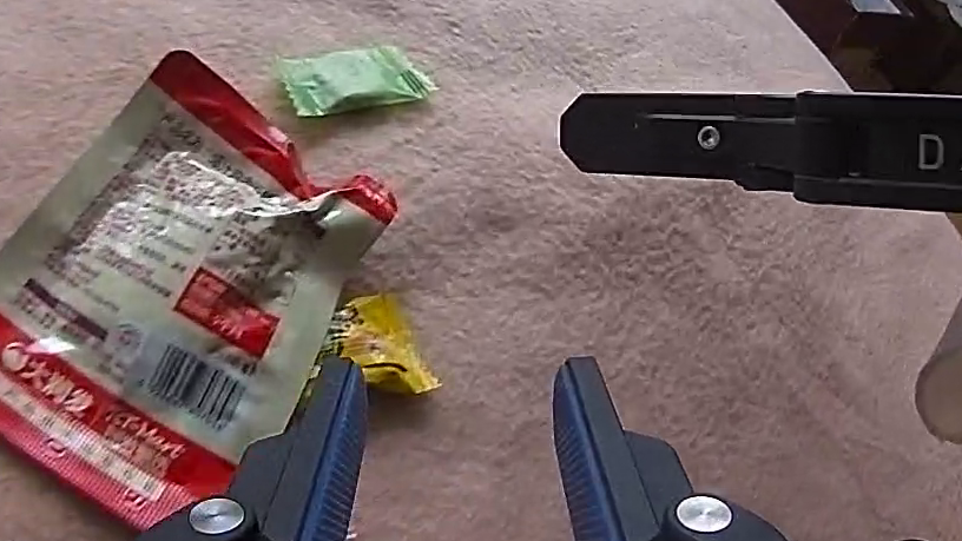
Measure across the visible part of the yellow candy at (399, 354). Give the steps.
True size: about 2.9 cm
Edges: (339, 306), (437, 385)
Size in pixels = sqrt((437 - 339)^2 + (385 - 306)^2) = 126 px
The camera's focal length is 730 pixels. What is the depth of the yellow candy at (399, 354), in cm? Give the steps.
Depth = focal length * true size / size in pixels = 730 * 2.9 / 126 = 16.8 cm
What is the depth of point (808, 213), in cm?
25.6
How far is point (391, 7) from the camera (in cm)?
23.7
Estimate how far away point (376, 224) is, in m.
0.167
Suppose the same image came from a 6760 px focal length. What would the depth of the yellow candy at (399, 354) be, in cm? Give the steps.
Depth = focal length * true size / size in pixels = 6760 * 2.9 / 126 = 155.6 cm
